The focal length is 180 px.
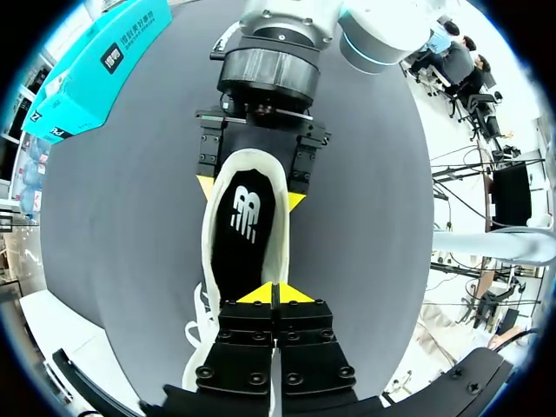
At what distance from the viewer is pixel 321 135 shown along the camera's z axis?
0.159 m

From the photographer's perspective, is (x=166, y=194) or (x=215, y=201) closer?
(x=215, y=201)

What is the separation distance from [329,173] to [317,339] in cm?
22.9

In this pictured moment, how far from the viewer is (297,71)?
8.3 centimetres

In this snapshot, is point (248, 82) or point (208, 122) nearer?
point (248, 82)

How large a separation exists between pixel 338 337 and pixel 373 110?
16.35 inches

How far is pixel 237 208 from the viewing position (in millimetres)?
196

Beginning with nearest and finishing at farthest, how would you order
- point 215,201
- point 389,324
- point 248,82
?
point 248,82 < point 215,201 < point 389,324

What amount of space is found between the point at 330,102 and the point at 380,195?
0.583 ft

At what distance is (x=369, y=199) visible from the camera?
0.859 ft

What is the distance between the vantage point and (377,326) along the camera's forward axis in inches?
10.10

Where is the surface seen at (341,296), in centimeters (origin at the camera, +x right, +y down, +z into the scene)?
(10.0, 12.8, 24.8)

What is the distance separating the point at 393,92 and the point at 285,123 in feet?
1.173

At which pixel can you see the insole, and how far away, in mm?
(243, 230), 197 mm

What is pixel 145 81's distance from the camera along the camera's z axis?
21.8 cm

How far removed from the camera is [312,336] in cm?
6.3

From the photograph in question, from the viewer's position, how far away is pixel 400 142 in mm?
282

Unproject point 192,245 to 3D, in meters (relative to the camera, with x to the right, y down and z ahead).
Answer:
(-0.111, 0.043, 0.223)
